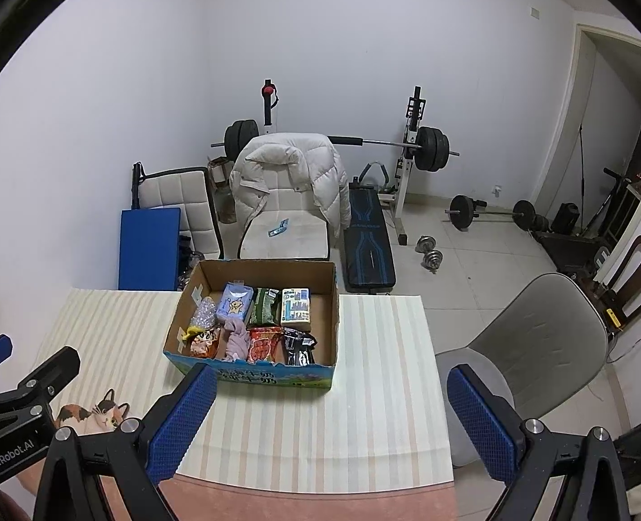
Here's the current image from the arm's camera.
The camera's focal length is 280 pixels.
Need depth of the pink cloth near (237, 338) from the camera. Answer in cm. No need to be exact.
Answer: Estimated at 52 centimetres.
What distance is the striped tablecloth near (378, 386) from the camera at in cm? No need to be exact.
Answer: Approximately 51 centimetres.
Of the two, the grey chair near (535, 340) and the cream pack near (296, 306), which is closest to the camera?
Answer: Looks like the cream pack.
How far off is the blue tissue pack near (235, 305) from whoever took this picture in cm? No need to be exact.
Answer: I'd say 59 centimetres.
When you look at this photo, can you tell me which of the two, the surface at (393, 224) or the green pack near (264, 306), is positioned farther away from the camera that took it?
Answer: The surface at (393, 224), I'd say.
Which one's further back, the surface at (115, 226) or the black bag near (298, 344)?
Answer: I think the surface at (115, 226).
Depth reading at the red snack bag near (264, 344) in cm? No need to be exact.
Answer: Roughly 52 centimetres from the viewpoint.
